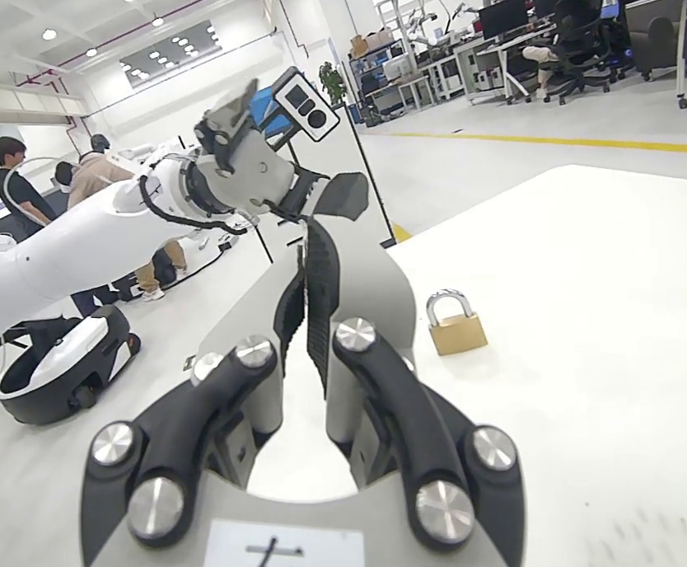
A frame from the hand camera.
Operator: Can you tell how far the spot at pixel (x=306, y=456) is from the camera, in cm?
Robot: 34.3 cm.
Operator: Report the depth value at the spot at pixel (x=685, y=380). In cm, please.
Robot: 27.2 cm.
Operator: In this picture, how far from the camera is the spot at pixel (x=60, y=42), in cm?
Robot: 472.6 cm.
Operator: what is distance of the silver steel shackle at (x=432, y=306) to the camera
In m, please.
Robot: 0.365 m.
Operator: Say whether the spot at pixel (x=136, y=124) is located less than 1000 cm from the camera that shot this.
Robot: Yes.
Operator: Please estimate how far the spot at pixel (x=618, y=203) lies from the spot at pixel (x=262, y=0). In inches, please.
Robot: 264.0 in.
